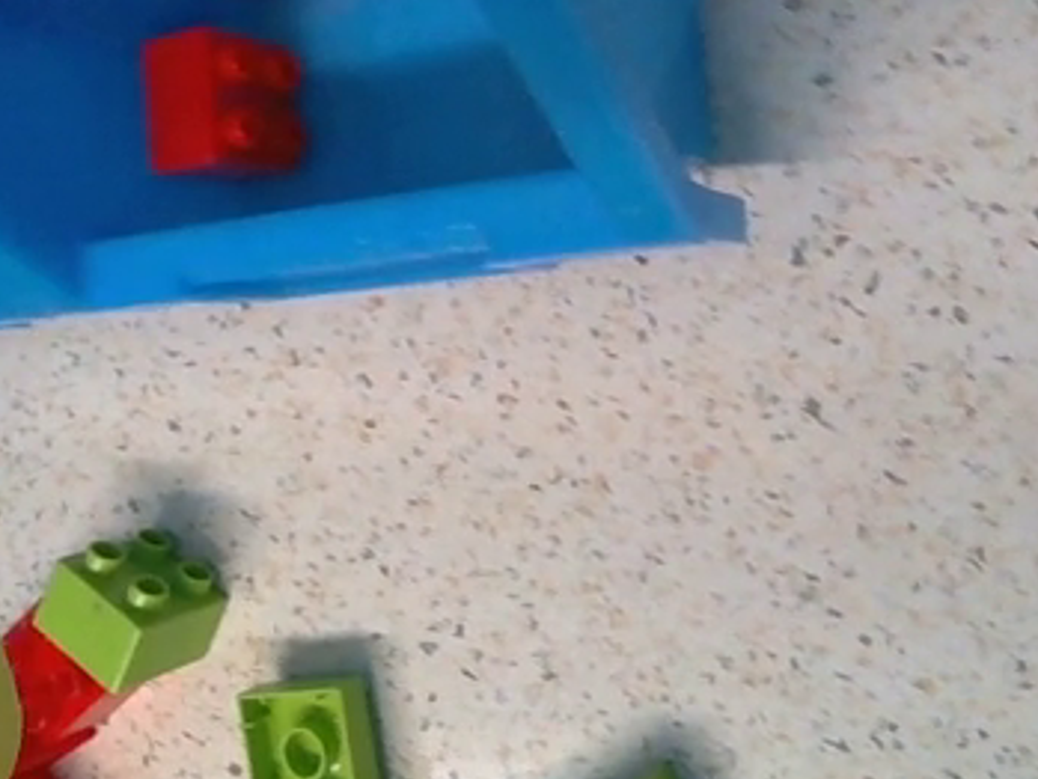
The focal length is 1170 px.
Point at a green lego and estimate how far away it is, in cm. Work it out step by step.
Position in the image: (129, 608)
Edges: (78, 556), (195, 662)
Apparent size = √((195 − 78)² + (662 − 556)²) = 158 px
True size ≈ 4.1 cm
Distance from the camera = focal length × true size ÷ apparent size = 1170 × 4.1 ÷ 158 = 30.4 cm
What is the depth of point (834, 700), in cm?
23.6
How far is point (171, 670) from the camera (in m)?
0.293
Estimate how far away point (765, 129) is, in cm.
24.5
